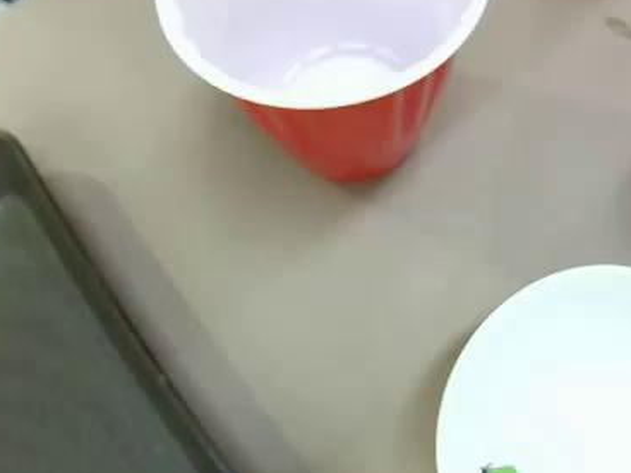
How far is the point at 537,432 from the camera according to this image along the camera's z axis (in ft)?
0.60

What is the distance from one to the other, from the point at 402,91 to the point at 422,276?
4.08 inches

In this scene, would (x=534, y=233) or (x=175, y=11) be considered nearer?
(x=175, y=11)

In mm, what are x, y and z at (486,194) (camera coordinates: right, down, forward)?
(71, -18, 252)

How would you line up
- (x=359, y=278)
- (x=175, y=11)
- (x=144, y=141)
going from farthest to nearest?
(x=144, y=141) → (x=359, y=278) → (x=175, y=11)

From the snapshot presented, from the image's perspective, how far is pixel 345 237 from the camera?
10.00 inches

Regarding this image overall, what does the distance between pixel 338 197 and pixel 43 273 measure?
137 millimetres

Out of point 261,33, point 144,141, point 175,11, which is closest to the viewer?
point 175,11

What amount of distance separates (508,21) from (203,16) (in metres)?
0.15

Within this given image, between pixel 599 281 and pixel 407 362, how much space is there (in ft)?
0.27

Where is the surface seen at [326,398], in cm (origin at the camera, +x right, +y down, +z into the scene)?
(0.5, 6.3, 23.8)

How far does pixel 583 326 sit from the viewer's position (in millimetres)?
188

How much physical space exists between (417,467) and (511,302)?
0.265 ft

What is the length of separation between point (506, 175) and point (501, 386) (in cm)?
10.0

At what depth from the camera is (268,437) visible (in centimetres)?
23.6

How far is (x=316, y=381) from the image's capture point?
0.24 meters

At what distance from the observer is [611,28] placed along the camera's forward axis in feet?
0.87

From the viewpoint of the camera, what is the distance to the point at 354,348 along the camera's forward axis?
0.24 meters

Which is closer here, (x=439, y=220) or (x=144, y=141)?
(x=439, y=220)

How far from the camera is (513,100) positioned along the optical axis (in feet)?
0.86

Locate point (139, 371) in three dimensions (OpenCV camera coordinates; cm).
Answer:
(-7.3, 5.6, 24.6)

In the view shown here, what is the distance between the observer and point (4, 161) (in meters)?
0.27

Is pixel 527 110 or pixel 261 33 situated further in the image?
pixel 527 110
